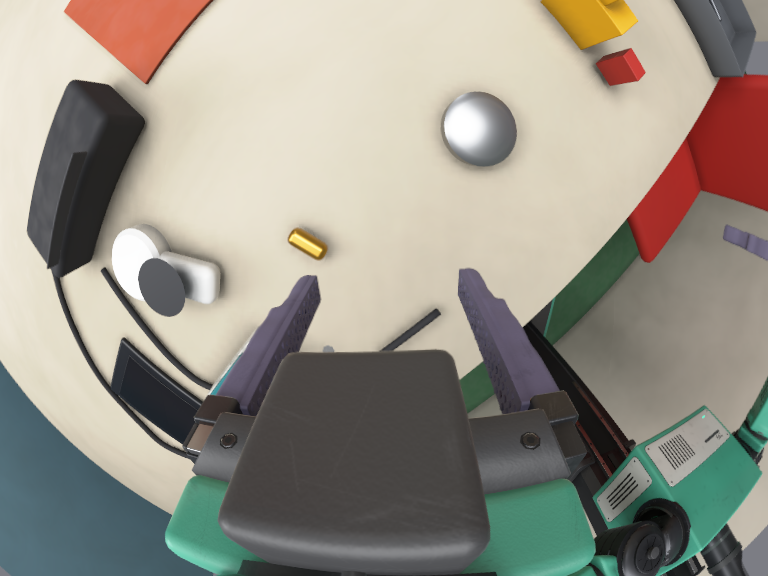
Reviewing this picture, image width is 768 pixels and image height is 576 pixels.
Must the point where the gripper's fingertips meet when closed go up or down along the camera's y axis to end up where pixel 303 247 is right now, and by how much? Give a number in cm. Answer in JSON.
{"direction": "up", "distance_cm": 4.5}

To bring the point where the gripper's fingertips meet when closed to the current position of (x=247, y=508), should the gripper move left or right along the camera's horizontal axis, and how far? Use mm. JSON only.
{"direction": "left", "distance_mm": 18}

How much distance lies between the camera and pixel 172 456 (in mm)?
536

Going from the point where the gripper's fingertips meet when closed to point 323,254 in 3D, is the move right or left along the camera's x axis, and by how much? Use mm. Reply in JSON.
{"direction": "left", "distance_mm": 73}

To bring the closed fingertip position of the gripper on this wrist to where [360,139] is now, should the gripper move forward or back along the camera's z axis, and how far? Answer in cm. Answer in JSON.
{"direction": "forward", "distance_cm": 13.3}

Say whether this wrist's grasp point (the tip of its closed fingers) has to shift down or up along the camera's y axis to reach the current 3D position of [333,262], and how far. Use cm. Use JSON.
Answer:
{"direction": "up", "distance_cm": 3.0}

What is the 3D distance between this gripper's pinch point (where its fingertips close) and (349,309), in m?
0.225

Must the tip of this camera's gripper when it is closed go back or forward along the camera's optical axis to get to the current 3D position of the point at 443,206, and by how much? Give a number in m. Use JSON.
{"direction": "forward", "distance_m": 0.170}

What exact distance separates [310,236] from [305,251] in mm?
18

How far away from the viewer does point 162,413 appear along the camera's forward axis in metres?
0.446

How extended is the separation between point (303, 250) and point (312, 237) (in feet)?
0.060

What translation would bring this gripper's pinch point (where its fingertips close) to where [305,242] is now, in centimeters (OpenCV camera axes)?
(-9.2, -5.0, 15.6)

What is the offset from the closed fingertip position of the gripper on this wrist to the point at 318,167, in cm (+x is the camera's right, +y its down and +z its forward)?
(-7.8, -13.6, 14.3)

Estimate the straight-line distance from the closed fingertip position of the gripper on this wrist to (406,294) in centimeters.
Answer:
21.6

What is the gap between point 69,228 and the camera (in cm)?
22.5

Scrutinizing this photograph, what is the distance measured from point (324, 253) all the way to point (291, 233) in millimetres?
45

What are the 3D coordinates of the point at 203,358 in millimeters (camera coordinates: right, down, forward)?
(-296, 116, 410)

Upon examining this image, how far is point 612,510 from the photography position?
0.273 meters

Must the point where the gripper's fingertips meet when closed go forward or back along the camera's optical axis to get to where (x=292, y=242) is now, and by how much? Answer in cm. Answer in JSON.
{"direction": "forward", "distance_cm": 15.6}

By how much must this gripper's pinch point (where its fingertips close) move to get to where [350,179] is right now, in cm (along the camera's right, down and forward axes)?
(-4.1, -12.3, 15.2)
